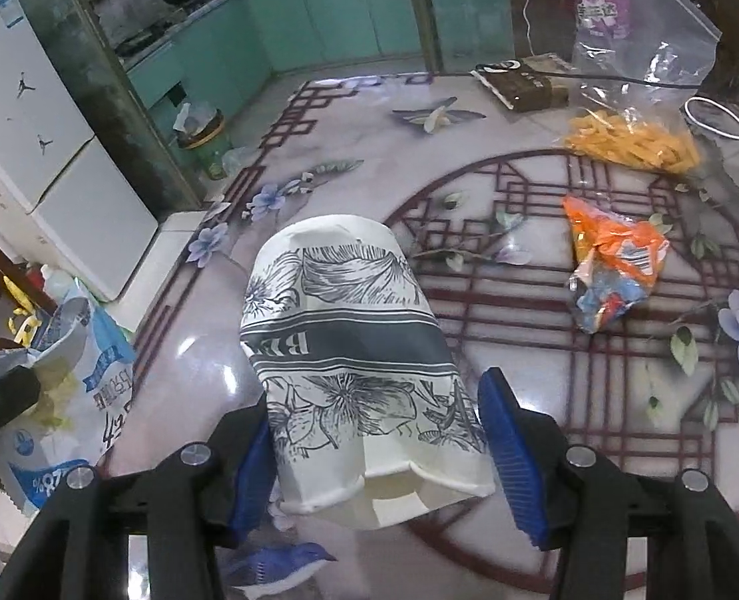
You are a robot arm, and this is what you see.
What's the as-the-crow-flies distance from the point at 364,34 to the point at 281,589, in inches?
107.2 inches

What distance is the point at 410,365 from the camera at, in inches?
4.1 inches

distance camera the point at 84,73
Measure in inches.
48.8 inches

Tell me the distance between the camera and the point at 136,130. Measure in inches.
59.1 inches

Which one is farther, camera-wise: the point at 364,34 or the point at 405,529?
the point at 364,34

How far is the point at 368,349 from me, looking through this camera, in inches?
4.0 inches

Work out how far the point at 281,589 is from the camera's viewpoint. Measure in inches.
9.1 inches

